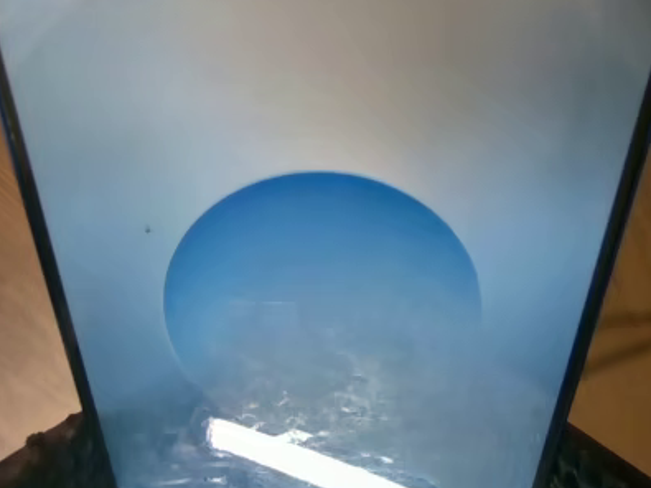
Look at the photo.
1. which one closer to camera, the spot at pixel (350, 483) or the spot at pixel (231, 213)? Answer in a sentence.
Between the spot at pixel (350, 483) and the spot at pixel (231, 213), the one more in the foreground is the spot at pixel (231, 213).
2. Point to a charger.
I can't find the charger in this picture.
